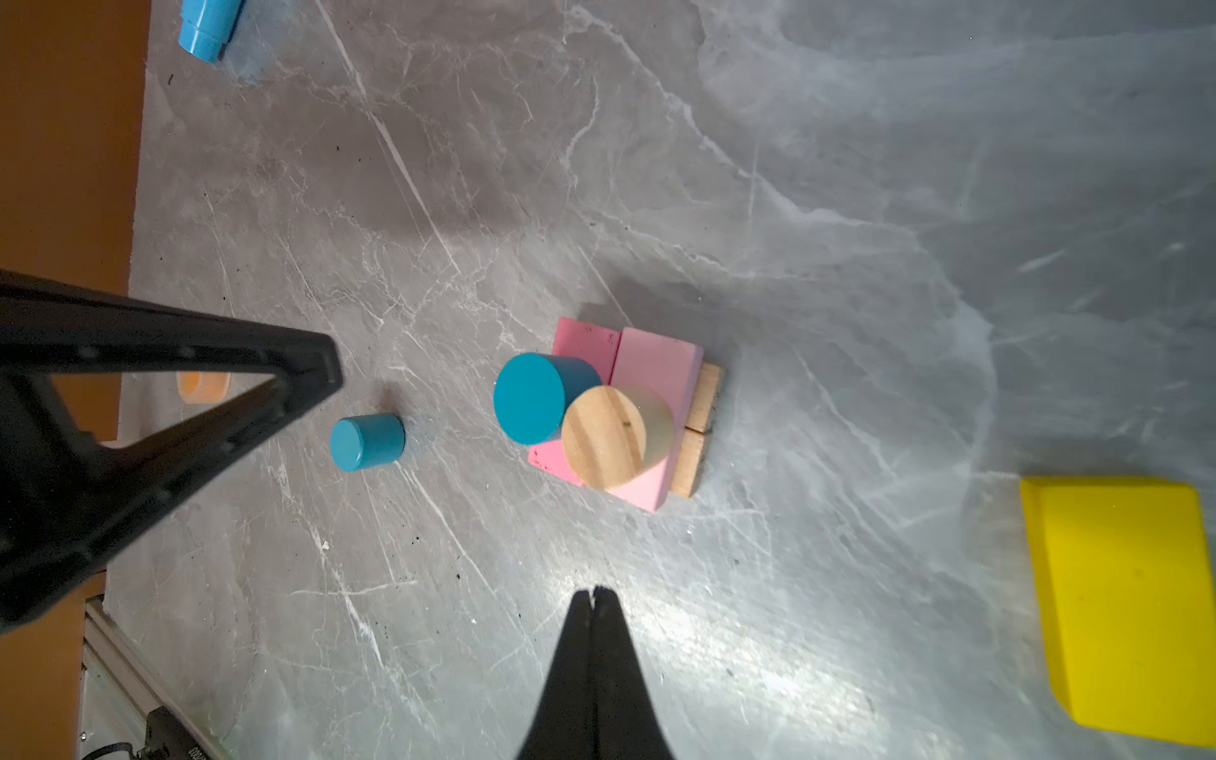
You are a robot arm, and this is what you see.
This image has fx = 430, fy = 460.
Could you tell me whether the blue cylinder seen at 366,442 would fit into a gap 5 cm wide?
yes
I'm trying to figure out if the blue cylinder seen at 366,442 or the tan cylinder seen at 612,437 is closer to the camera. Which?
the tan cylinder
